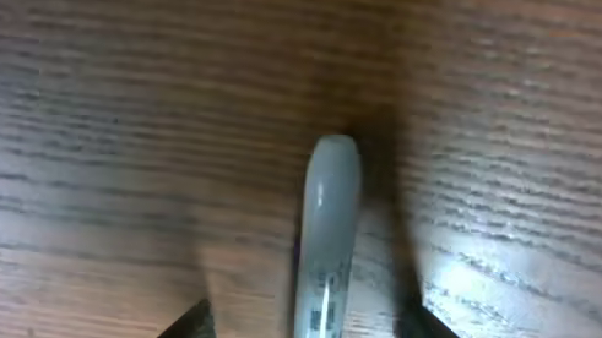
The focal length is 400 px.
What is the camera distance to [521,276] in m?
0.09

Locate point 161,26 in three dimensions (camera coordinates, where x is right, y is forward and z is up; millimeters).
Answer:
(-27, 77, 27)

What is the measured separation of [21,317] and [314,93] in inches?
3.96

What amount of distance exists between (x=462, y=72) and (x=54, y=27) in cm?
7.9

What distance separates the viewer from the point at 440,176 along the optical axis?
8.3cm

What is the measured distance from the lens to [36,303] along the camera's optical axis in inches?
4.16

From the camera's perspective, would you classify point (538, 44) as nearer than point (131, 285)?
Yes

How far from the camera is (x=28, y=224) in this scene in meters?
0.10

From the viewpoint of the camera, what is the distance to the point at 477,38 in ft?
0.24

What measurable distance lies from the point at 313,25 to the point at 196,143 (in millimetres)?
34

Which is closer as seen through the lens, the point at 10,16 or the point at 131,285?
the point at 10,16

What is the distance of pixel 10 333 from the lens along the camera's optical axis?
0.364 ft

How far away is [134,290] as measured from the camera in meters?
0.10

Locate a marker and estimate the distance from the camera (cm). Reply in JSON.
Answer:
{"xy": [326, 240], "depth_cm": 7.8}

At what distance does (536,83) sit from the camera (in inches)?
2.94

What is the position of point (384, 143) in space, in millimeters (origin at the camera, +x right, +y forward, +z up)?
(17, 81, 5)
